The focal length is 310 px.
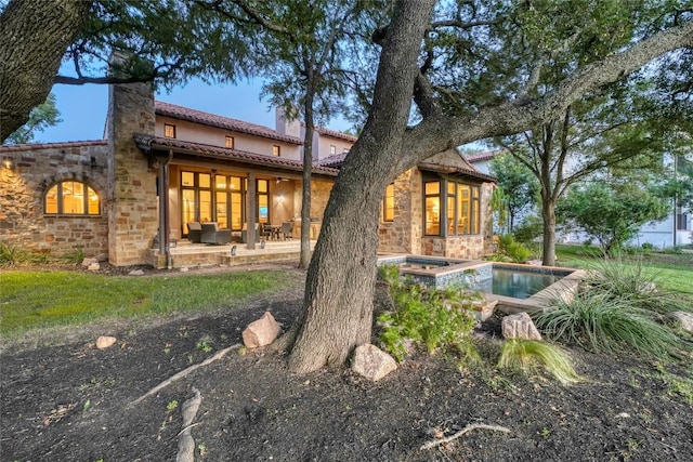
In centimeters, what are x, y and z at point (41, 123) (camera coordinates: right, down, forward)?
(-1851, -651, 1867)

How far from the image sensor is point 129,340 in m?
3.59

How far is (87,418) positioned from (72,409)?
24cm

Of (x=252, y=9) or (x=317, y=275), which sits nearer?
(x=317, y=275)

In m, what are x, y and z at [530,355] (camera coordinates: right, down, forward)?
(1.71, 1.16, 2.87)

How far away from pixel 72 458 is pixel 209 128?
13690 millimetres

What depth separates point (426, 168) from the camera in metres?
11.3

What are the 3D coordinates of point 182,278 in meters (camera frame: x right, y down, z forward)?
(-3.73, 1.08, 6.99)

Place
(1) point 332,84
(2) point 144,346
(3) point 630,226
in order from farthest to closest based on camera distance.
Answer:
(3) point 630,226 → (1) point 332,84 → (2) point 144,346

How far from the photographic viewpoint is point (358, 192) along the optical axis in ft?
9.09

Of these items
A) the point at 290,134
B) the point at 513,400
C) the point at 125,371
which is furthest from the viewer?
the point at 290,134

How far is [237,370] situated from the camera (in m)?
2.79

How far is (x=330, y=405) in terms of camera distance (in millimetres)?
2322

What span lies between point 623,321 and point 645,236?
1801 cm

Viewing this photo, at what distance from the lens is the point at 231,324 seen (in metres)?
4.06

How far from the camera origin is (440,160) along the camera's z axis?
37.3 feet

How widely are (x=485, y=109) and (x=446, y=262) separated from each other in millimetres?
6145

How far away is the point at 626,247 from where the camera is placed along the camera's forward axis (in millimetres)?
12680

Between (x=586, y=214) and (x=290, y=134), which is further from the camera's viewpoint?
(x=290, y=134)

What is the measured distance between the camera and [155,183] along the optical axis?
9.16 meters

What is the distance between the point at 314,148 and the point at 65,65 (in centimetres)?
1301

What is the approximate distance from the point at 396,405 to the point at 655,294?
4.37 metres

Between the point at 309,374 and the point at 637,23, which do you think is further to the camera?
the point at 637,23
